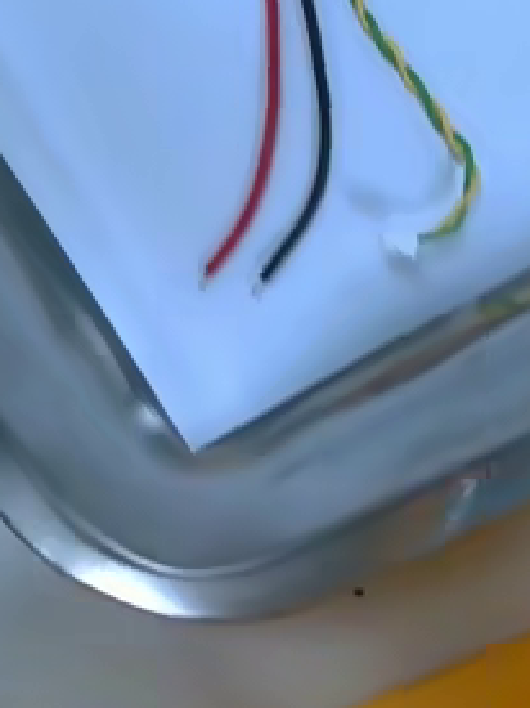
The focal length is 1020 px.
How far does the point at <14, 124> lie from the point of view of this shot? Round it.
The estimated depth of the point at <14, 124> from the camera is 17 cm.
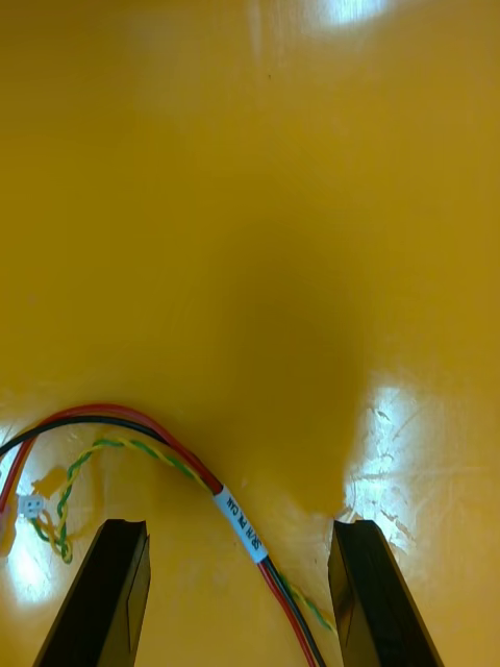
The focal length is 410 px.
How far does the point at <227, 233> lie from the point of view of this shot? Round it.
The estimated depth of the point at <227, 233> from the camera is 10 cm.
